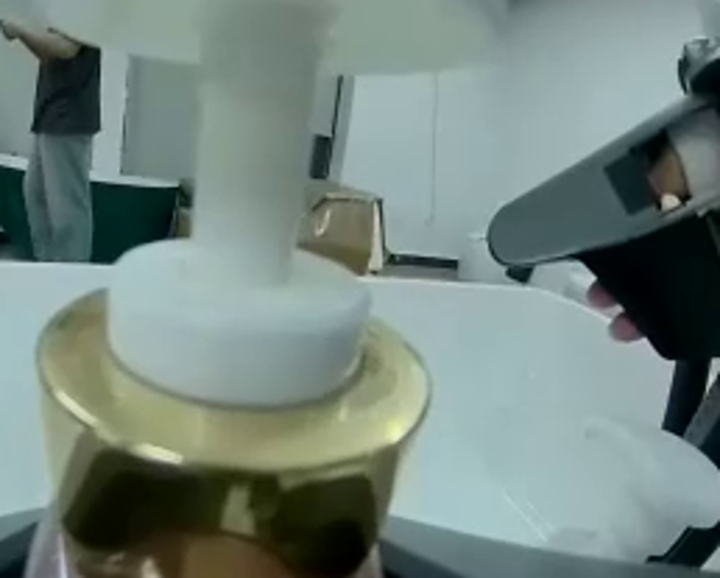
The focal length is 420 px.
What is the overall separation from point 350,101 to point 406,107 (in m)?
0.508

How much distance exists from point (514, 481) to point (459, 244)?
326.1cm

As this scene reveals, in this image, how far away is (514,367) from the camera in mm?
1153

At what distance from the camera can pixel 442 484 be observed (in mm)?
1060

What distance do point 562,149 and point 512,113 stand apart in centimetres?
64.8

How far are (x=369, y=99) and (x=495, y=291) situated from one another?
8.763ft

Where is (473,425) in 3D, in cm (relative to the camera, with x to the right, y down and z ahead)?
(30.7, 35.0, 114.3)

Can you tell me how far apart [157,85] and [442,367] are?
2792 millimetres

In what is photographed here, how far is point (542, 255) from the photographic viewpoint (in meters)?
0.196

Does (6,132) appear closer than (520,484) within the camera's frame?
No

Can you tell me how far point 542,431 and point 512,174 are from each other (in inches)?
126.78

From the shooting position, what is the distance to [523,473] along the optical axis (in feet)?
3.630

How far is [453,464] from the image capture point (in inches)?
43.62

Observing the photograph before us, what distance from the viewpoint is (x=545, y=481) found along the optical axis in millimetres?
1068

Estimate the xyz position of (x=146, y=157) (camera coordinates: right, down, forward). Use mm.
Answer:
(-1501, -1003, 2759)

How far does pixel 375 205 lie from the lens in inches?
76.60

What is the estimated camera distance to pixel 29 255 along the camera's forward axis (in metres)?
1.891

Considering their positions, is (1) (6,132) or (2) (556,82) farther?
(2) (556,82)

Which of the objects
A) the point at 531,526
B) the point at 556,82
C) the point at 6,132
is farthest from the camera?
the point at 556,82

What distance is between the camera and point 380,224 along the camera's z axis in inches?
77.85

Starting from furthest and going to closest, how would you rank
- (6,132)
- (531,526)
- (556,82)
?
1. (556,82)
2. (6,132)
3. (531,526)

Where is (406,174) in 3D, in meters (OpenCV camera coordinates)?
(0.411, -0.957, 3.696)

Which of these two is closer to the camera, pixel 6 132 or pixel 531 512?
pixel 531 512
